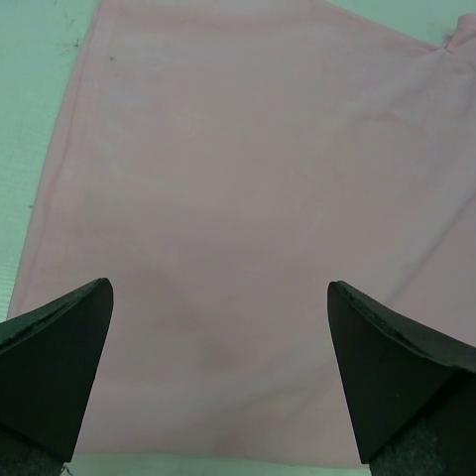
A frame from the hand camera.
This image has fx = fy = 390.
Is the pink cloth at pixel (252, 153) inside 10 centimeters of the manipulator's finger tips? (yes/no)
No
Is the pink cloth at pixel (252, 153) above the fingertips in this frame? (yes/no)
Yes
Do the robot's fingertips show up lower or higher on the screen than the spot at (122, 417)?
Higher
